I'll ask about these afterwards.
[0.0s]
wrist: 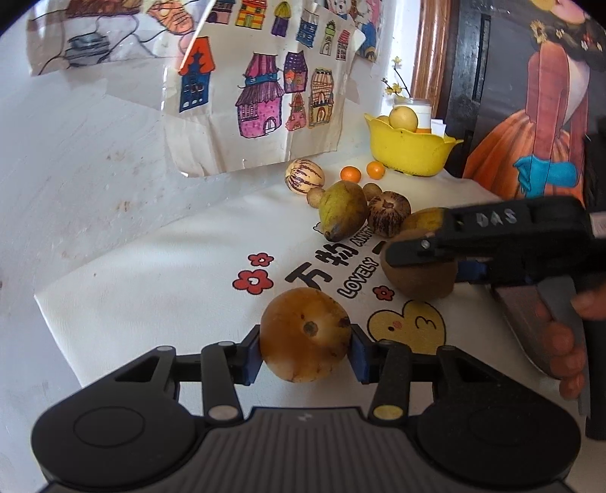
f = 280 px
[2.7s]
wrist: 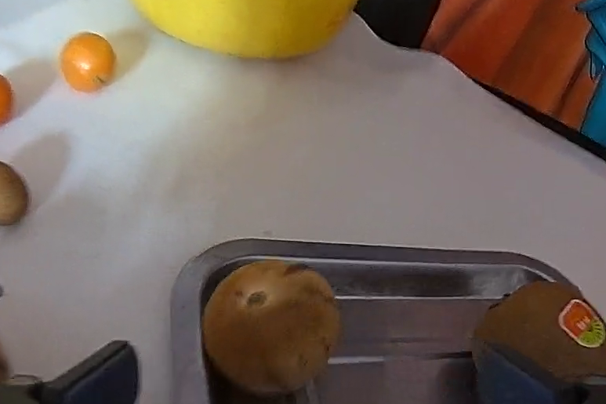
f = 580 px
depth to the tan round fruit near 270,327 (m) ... 0.189
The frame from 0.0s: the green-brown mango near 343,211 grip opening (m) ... 0.052
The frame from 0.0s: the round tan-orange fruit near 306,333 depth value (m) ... 0.122
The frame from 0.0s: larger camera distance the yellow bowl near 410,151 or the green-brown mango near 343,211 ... yellow bowl
